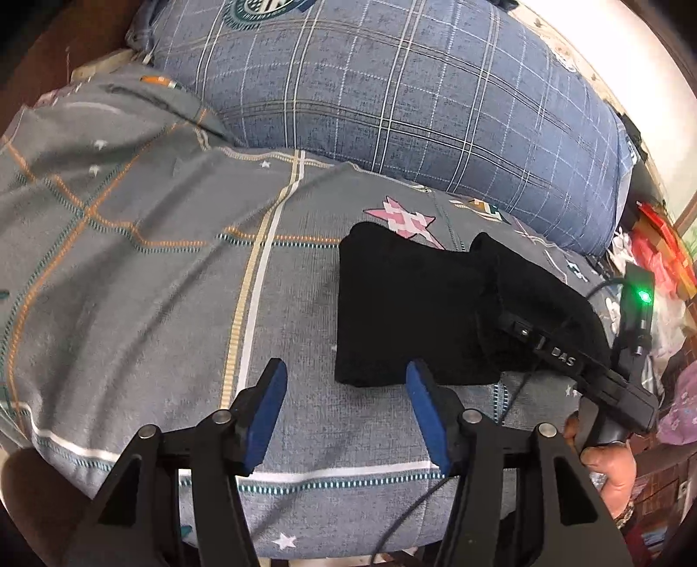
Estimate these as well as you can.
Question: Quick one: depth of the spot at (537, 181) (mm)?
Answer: The depth is 430 millimeters.

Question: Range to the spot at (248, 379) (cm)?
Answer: The spot at (248, 379) sits about 16.7 centimeters away.

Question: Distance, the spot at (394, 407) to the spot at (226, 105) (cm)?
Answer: It's about 47.1 centimeters.

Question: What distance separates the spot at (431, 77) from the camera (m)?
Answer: 0.320 meters from the camera.

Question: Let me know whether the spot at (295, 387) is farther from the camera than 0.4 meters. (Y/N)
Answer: N.

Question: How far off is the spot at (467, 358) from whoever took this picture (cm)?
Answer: The spot at (467, 358) sits about 17.6 centimeters away.

